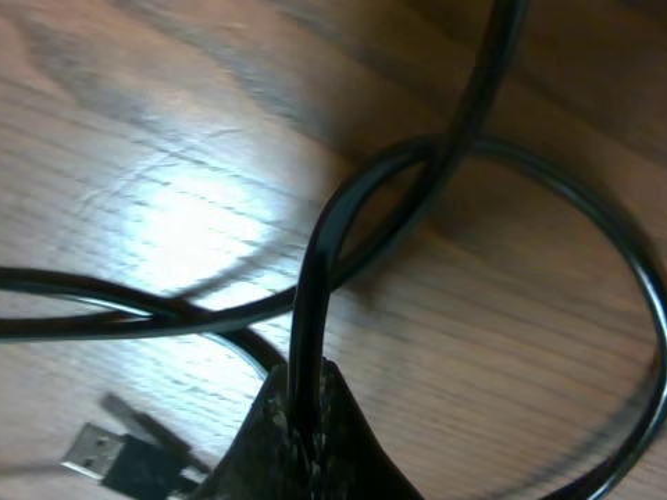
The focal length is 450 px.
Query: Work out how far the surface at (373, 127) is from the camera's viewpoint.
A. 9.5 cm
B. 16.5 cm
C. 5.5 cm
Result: A. 9.5 cm
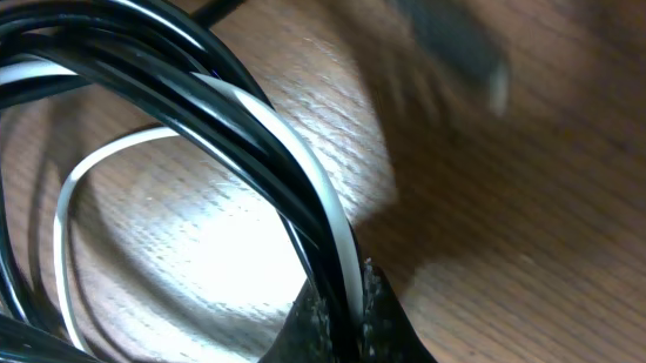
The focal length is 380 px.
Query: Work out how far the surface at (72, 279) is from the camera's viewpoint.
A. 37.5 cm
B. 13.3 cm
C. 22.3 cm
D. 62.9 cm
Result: B. 13.3 cm
